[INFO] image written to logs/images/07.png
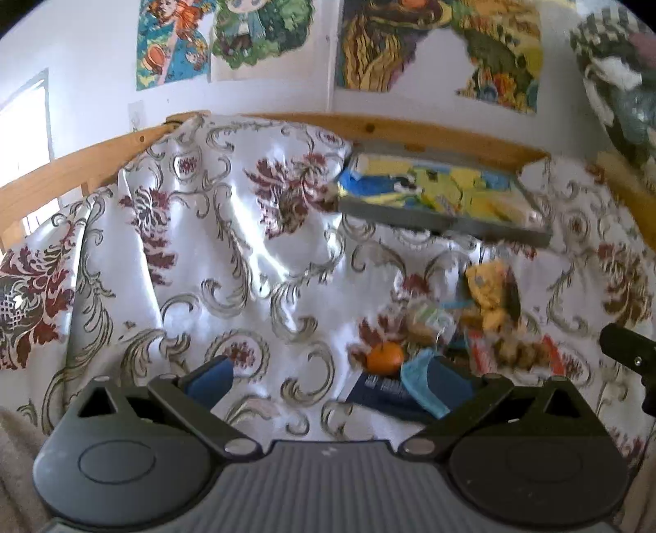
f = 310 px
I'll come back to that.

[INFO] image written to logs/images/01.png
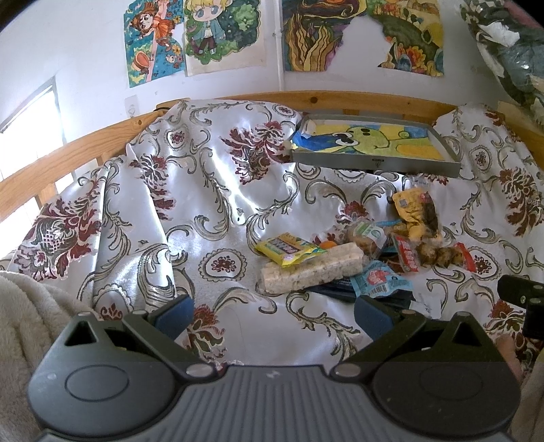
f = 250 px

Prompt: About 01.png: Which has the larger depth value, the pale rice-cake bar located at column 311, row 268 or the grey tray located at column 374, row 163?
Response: The grey tray.

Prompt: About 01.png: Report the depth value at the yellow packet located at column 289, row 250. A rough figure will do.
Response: 31 centimetres.

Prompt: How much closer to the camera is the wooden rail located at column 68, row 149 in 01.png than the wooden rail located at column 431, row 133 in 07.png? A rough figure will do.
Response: 26 centimetres.

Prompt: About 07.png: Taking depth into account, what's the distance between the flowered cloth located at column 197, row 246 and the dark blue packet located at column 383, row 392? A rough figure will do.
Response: 28 centimetres.

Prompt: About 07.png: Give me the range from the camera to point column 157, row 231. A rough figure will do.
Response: 34 centimetres.

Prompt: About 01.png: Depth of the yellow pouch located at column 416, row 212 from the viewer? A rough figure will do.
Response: 38 centimetres.

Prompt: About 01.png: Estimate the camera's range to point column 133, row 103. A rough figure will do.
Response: 74 centimetres.

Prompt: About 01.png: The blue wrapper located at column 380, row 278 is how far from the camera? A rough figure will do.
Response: 27 centimetres.

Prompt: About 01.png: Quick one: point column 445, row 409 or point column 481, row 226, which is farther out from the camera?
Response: Point column 481, row 226.

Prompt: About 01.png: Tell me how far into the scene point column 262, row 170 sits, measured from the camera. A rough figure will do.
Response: 47 centimetres.

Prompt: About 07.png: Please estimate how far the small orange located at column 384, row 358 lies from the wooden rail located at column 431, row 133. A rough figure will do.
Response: 54 centimetres.

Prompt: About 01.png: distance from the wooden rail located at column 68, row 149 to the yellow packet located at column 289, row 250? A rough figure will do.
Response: 45 centimetres.

